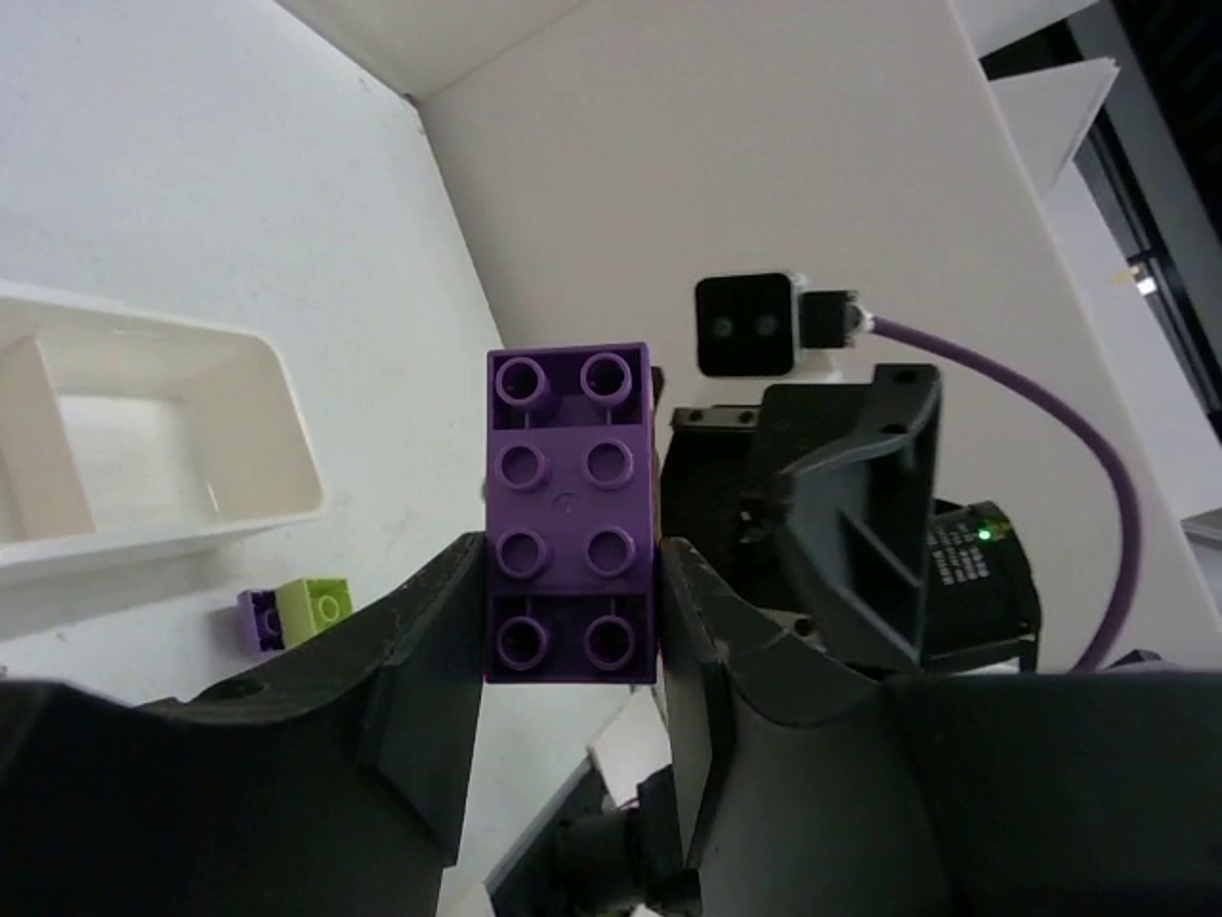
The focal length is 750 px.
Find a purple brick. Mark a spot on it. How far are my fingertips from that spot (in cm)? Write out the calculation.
Where the fingertips would meet: pixel (586, 550), depth ≈ 14.9 cm
Purple brick: pixel (566, 511), depth ≈ 13.8 cm
Ahead = object depth − fingertip depth = 13.8 − 14.9 = -1.1 cm
Right of the fingertips ≈ -0.3 cm
Down from the fingertips ≈ -0.9 cm
Total distance = √(ahead² + right² + down²) = √((-1.1)² + (-0.3)² + (-0.9)²) = 1.5 cm
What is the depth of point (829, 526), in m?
0.188
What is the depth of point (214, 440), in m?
0.376
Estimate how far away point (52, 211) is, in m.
0.351
